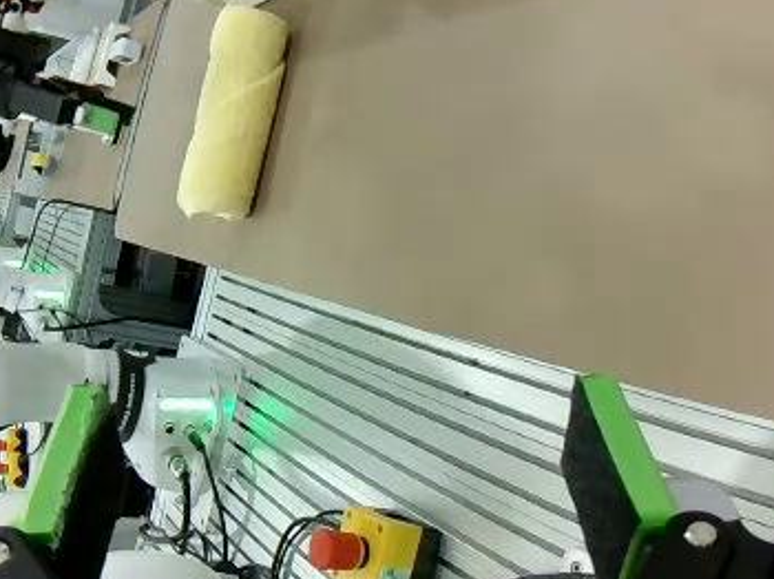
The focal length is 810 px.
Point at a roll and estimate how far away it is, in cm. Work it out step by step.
Position in the image: (237, 111)
Edges: (211, 216), (257, 9)
Apparent span = sqrt((257 - 211)**2 + (216 - 9)**2) = 212 px
True span ~ 21.4 cm
Distance from the camera = focal length * true span / apparent span = 810 * 21.4 / 212 = 81.8 cm
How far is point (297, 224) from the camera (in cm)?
71.9
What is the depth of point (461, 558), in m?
0.640
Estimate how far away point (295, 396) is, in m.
0.929
